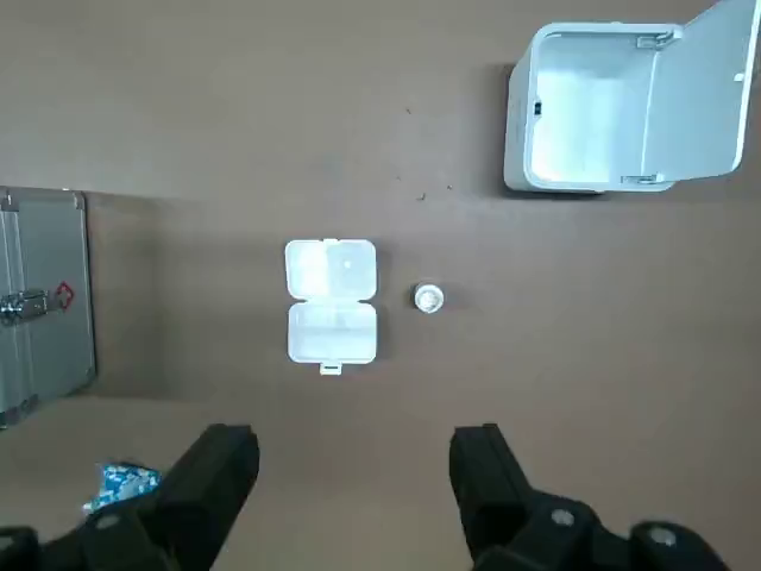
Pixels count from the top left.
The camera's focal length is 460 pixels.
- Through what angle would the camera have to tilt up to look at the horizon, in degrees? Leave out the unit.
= 81
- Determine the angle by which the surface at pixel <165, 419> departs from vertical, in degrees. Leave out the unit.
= 90
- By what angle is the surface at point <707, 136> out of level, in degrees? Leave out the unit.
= 88
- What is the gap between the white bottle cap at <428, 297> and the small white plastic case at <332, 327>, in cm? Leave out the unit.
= 4.8
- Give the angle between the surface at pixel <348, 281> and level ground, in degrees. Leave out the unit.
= 9
